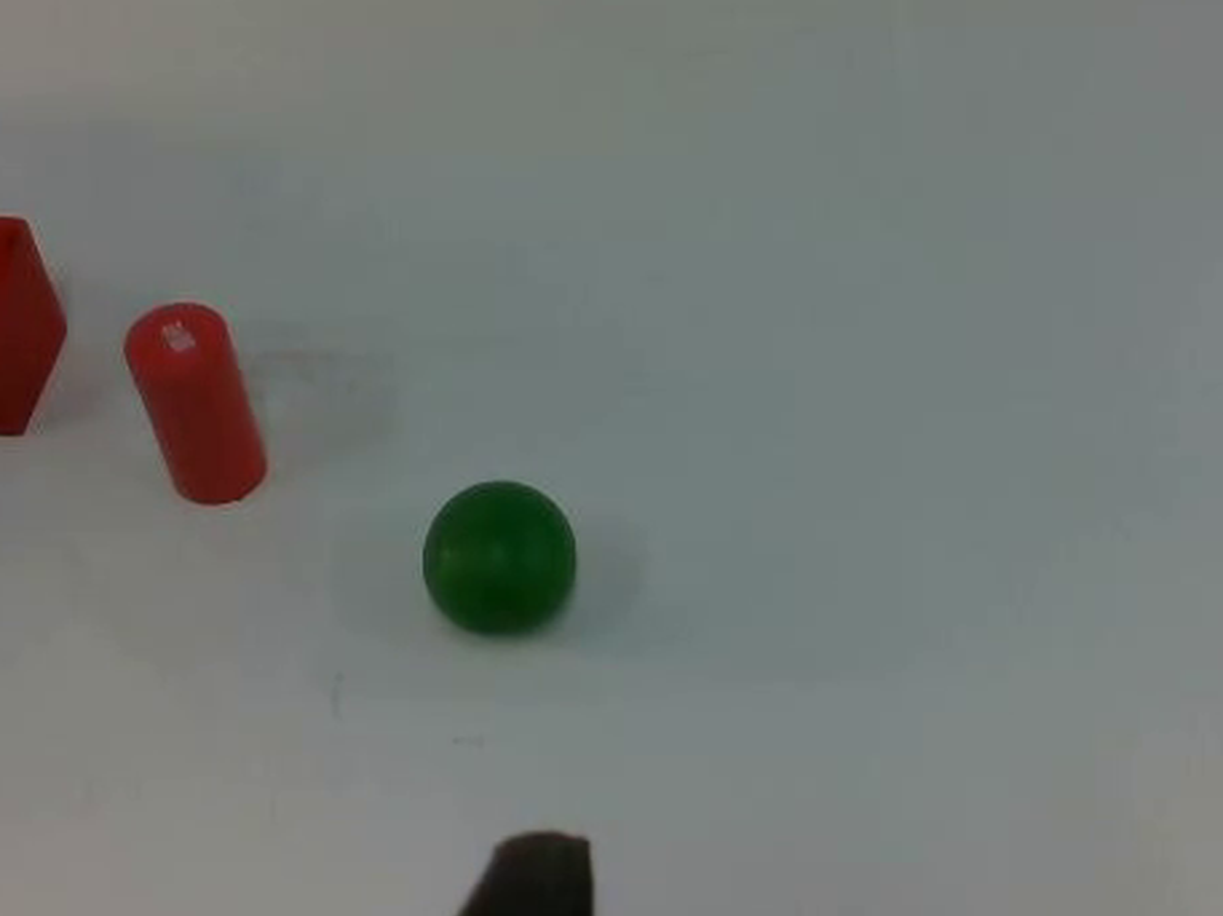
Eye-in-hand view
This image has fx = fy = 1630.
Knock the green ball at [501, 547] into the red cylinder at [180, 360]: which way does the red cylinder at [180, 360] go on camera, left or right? left
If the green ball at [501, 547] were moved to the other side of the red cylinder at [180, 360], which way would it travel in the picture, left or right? left
